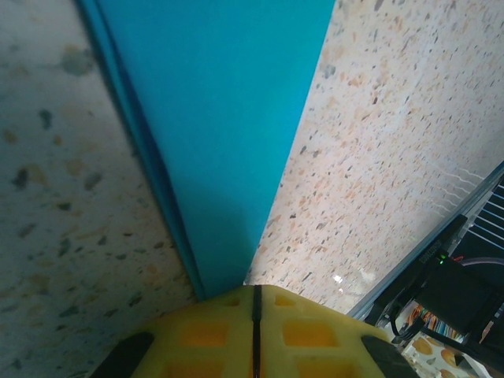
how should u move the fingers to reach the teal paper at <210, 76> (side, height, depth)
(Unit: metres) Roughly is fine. Go 0.01 metres to the left, 0.07 metres up and 0.02 metres back.
